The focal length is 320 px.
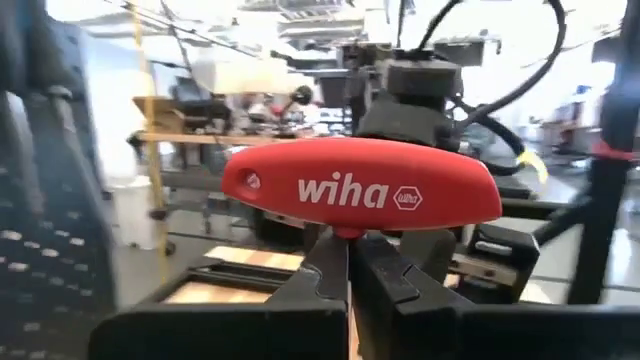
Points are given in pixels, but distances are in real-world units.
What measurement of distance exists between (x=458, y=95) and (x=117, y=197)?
3.072 meters

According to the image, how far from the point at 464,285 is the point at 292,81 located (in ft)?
6.130

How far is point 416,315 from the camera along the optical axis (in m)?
0.052

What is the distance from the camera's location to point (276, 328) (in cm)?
3.5

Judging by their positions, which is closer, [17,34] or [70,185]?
[17,34]

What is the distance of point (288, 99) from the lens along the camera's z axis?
2000 mm

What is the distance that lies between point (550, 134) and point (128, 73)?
18.850 ft

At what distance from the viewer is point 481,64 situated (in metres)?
4.591

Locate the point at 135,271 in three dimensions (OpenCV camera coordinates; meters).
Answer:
(-1.444, 0.682, 2.477)

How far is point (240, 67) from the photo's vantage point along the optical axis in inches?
77.41

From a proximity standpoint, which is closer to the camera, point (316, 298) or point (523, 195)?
point (316, 298)

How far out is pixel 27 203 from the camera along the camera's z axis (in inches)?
9.11

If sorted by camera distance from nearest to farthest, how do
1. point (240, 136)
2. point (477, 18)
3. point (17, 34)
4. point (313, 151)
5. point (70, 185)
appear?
point (313, 151), point (17, 34), point (70, 185), point (240, 136), point (477, 18)

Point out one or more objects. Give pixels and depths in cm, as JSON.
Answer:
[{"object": "red T-handle key", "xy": [359, 187], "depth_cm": 8.9}]

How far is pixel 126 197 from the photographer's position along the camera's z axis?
268.4cm

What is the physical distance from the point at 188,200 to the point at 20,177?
262.3 centimetres

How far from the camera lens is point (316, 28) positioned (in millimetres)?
5021

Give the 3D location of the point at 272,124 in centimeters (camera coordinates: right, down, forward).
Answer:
(-33.1, -38.5, 213.3)
